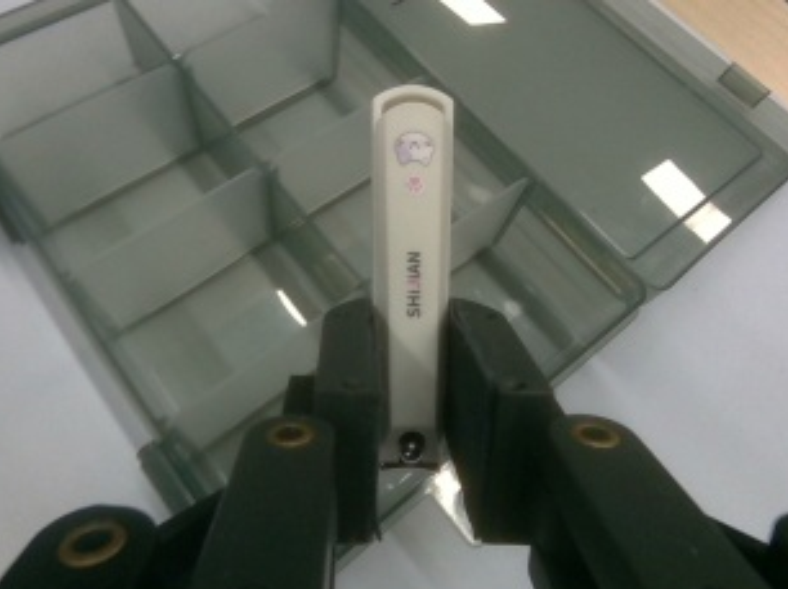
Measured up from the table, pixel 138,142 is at 1.9 centimetres.
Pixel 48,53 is 2.6 centimetres above the table.
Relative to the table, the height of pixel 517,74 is 0.0 centimetres.
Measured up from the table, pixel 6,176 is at 3.5 centimetres.
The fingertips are 7.1 centimetres off the table.
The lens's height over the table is 17.7 centimetres.
